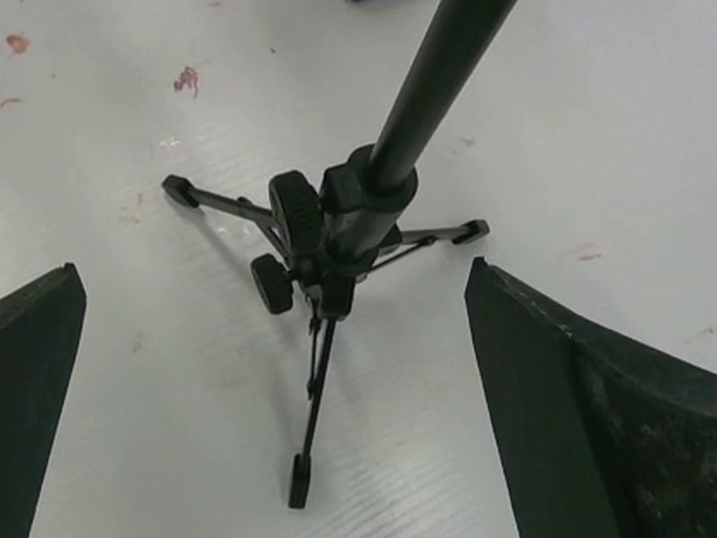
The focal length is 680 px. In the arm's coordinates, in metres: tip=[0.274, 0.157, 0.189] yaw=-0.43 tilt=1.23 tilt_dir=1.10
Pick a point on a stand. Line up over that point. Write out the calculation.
Stand: pixel (336, 235)
Spot straight below the gripper: (250, 371)
Offset right in the image ≈ 0.020 m
Offset up in the image ≈ 0.022 m
Image right, in the arm's axes = (cos(yaw), sin(yaw)) = (cos(-0.43), sin(-0.43)) = (0.909, -0.417)
Image up, in the arm's axes = (-sin(yaw), cos(yaw)) = (0.417, 0.909)
Move = offset right × image right + offset up × image up = 0.020 × (0.909, -0.417) + 0.022 × (0.417, 0.909) = (0.027, 0.012) m
Goal = tip + move = (0.274, 0.157) + (0.027, 0.012) = (0.301, 0.169) m
Distance to move = √(0.027² + 0.012²) = 0.030 m
Lined up before the move (within 0.02 m)? 0.030 ≥ 0.02, so no
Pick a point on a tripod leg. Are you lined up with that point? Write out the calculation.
Tripod leg: pixel (302, 462)
Spot straight below the gripper: (250, 371)
Offset right in the image ≈ 0.022 m
Offset up in the image ≈ -0.039 m
Image right, in the arm's axes = (cos(yaw), sin(yaw)) = (cos(-0.43), sin(-0.43)) = (0.909, -0.417)
Image up, in the arm's axes = (-sin(yaw), cos(yaw)) = (0.417, 0.909)
Move = offset right × image right + offset up × image up = 0.022 × (0.909, -0.417) + (-0.039) × (0.417, 0.909) = (0.004, -0.045) m
Goal = tip + move = (0.274, 0.157) + (0.004, -0.045) = (0.278, 0.112) m
Distance to move = √(0.004² + (-0.045)²) = 0.045 m
Lined up (within 0.02 m)? 0.045 ≥ 0.02, so no
